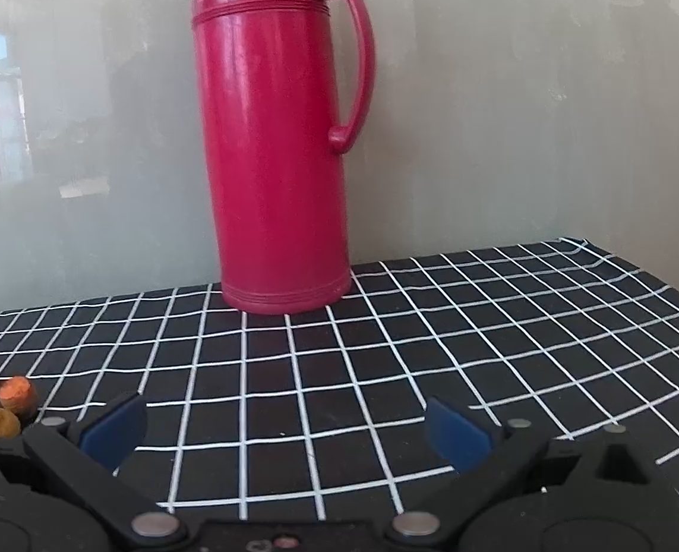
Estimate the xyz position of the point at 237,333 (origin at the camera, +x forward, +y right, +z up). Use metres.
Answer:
(0.373, -0.088, -0.049)

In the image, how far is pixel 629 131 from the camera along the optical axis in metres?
0.553

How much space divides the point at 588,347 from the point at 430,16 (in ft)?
1.299

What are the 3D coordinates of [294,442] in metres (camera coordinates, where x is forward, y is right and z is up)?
(0.247, -0.025, -0.098)

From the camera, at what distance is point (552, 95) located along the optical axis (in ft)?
1.682

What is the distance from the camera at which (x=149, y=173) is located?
45.1 centimetres

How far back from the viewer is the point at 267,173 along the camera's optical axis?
0.368 m

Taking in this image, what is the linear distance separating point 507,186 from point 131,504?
0.566 meters

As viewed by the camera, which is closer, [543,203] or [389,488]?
[389,488]

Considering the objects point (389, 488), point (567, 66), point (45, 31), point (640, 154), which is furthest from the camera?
point (640, 154)

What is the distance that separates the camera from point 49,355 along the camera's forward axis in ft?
1.102

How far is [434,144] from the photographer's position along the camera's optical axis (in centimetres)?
50.4

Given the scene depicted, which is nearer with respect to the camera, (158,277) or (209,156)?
(209,156)

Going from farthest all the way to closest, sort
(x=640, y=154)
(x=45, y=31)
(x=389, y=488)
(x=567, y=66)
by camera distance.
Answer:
(x=640, y=154) → (x=567, y=66) → (x=45, y=31) → (x=389, y=488)

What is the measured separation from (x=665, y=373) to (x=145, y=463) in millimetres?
373

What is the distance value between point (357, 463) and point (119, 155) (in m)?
0.406

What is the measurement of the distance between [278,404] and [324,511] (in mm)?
96

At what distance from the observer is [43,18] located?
0.359 meters

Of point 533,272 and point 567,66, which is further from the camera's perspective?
point 567,66

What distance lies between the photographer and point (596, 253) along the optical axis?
1.652 feet

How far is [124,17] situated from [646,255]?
2.748ft

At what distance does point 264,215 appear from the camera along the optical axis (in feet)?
1.249

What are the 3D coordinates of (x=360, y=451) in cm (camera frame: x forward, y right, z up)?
(23.9, 1.3, -9.9)
